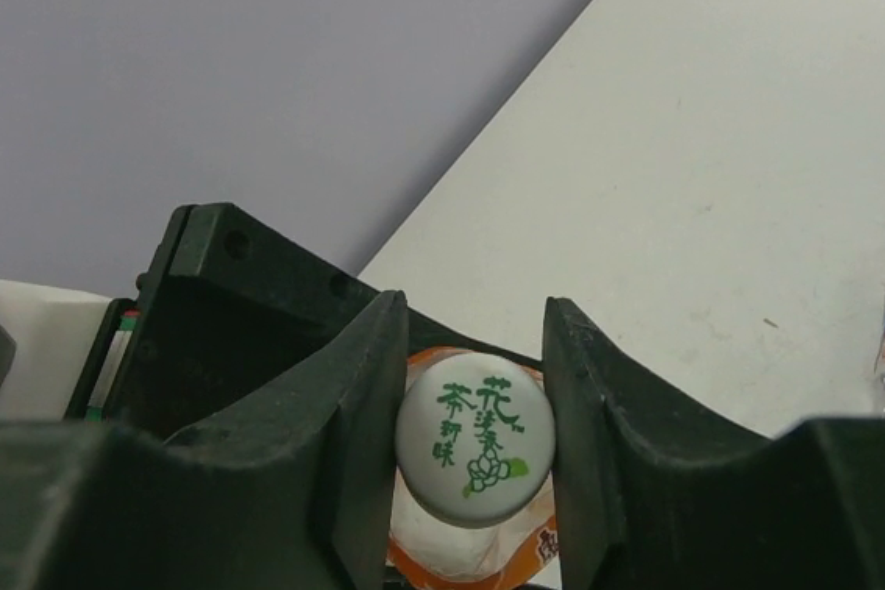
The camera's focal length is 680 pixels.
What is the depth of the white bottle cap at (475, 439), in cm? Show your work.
Physical size: about 2.9 cm
Opposite edges: (475, 353), (475, 526)
Apparent size = 526 - 353 = 173 px
Depth = focal length * physical size / apparent size = 680 * 2.9 / 173 = 11.4 cm
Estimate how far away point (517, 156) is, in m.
0.74
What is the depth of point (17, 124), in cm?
47.7
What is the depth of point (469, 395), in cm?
12.1
